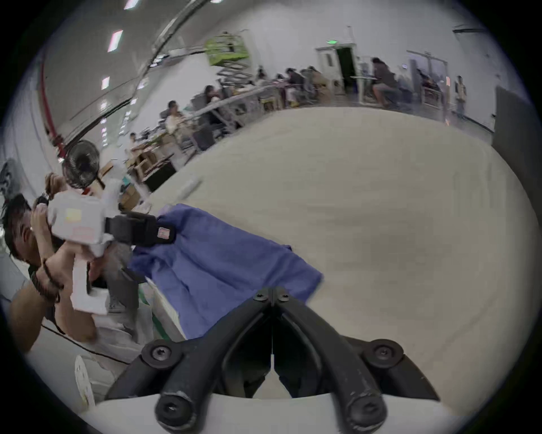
So how far is pixel (387, 318) from pixel (408, 193)? Give it in cm. Answer in JSON. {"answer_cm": 26.6}
From this vantage point, how far off is pixel (354, 305)? Give it in cm. Answer in JSON. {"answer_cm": 17.6}
Need to know the nearer one: pixel (346, 123) or pixel (268, 132). Answer in JSON. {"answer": "pixel (346, 123)"}
